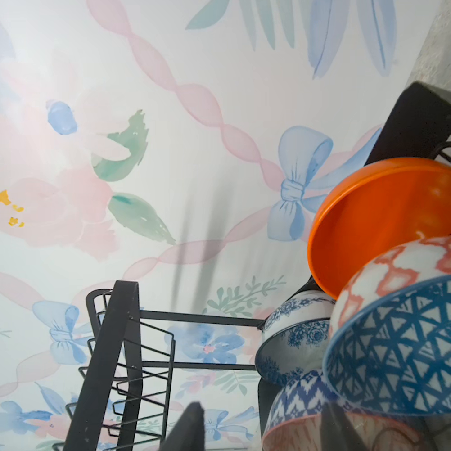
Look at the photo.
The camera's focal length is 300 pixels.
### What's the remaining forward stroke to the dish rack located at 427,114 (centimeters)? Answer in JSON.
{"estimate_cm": 15.3}

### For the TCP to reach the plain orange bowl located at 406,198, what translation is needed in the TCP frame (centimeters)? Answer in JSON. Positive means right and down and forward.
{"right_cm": 9.5, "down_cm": -2.7, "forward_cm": 12.3}

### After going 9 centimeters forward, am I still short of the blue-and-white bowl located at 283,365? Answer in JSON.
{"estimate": true}

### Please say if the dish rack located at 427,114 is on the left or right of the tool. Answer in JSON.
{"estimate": "right"}

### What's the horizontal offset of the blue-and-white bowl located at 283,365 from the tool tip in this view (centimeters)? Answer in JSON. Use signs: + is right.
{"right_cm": 2.5}

